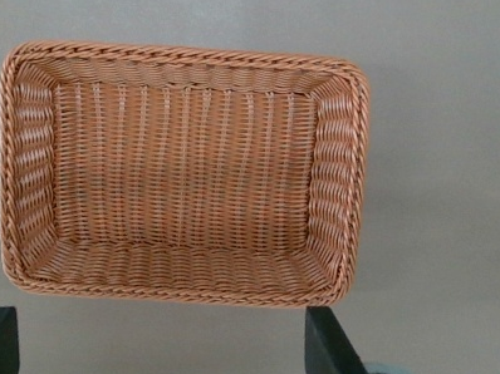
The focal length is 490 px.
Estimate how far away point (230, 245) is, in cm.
52.5
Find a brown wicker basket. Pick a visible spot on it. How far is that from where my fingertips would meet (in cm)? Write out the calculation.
Where the fingertips would meet: at (163, 317), depth ≈ 16.4 cm
Brown wicker basket: at (182, 175), depth ≈ 51.7 cm
Ahead = object depth − fingertip depth = 51.7 − 16.4 = 35.3 cm
Right of the fingertips ≈ -0.1 cm
Down from the fingertips ≈ -1.8 cm
Total distance = √(ahead² + right² + down²) = √(35.3² + (-0.1)² + (-1.8)²) = 35.3 cm
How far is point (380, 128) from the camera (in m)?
0.52
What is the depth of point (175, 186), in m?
0.52
